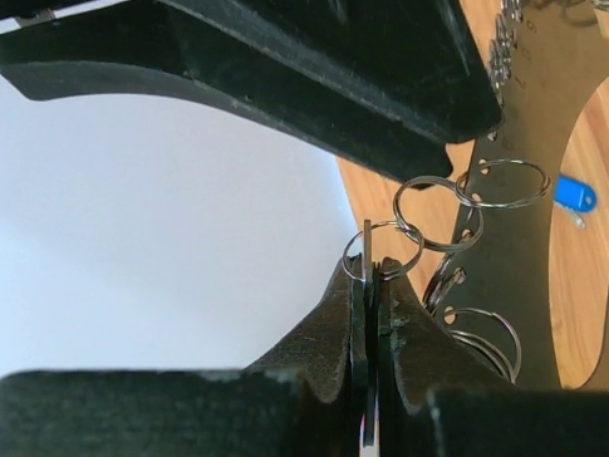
Input: Roughly how far is pixel (190, 334) from pixel (210, 360) in the actual scene? Tell me briefly.
Output: Roughly 1.7 inches in a straight line.
Input: So how far away from us is pixel (126, 242) in this picture? Tell me briefly.
Output: Depth: 27.6 inches.
Input: Which of pixel (594, 151) and pixel (190, 334) is at the greater distance from the camera? Answer in a sentence.
Output: That's pixel (190, 334).
